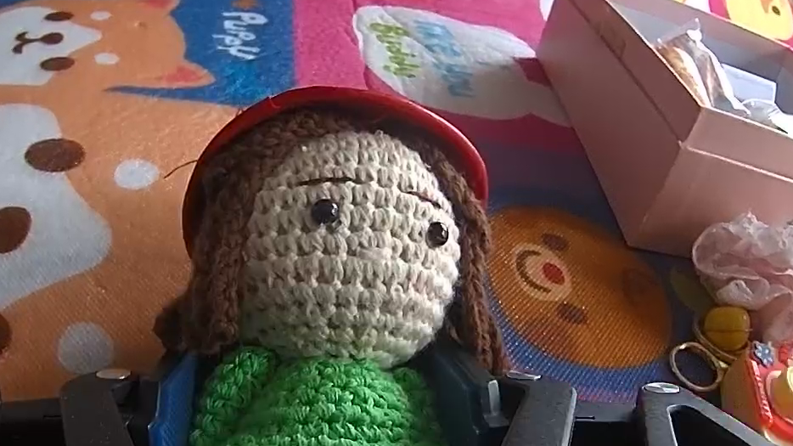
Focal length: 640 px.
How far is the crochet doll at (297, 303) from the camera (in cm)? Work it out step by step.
Real size ≈ 6.5 cm
Opposite edges: (175, 300), (488, 310)
Apparent size = √((488 - 175)² + (310 - 300)²) = 313 px
Depth = focal length · real size / apparent size = 640 · 6.5 / 313 = 13.3 cm
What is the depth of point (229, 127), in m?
0.14
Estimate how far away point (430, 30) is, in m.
0.40
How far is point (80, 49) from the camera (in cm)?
29.8
